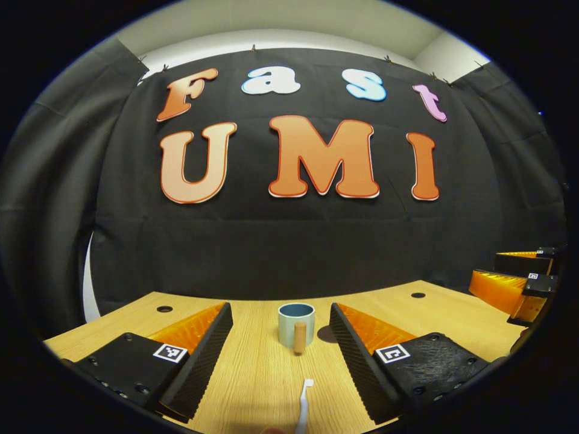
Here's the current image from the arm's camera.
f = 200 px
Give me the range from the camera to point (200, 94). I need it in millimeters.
Roughly 578 millimeters from the viewpoint.
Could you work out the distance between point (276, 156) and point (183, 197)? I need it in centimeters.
Just about 35.5 centimeters.
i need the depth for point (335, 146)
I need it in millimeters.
Maybe 600 millimeters.
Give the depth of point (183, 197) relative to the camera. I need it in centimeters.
Approximately 59.3 centimeters.
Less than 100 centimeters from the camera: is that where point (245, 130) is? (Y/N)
Y
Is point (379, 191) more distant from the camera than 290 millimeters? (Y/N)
Y
